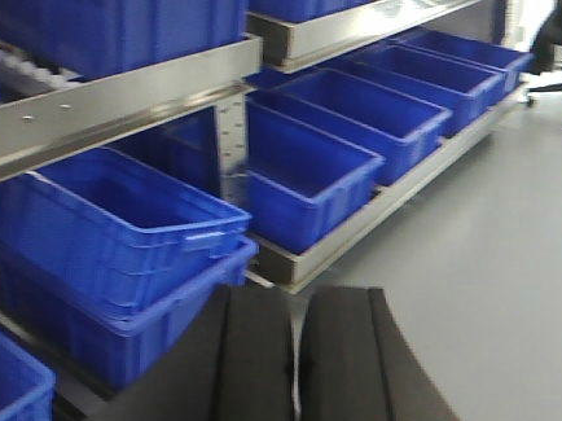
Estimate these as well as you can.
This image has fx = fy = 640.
Query: What's the depth of point (x=69, y=420) in this frame? Tell me briefly.
Result: Measured from the camera, point (x=69, y=420) is 108.1 cm away.
Query: Would you say point (x=183, y=358) lies more than 20 cm from where the camera is? Write 1 for yes and 0 for no.
Result: 0
Query: Between point (x=320, y=360) and point (x=280, y=44), how much farther out is the latter? Use a full sentence.
Result: Taking point (x=320, y=360) as the reference, point (x=280, y=44) is farther away by 118.9 cm.
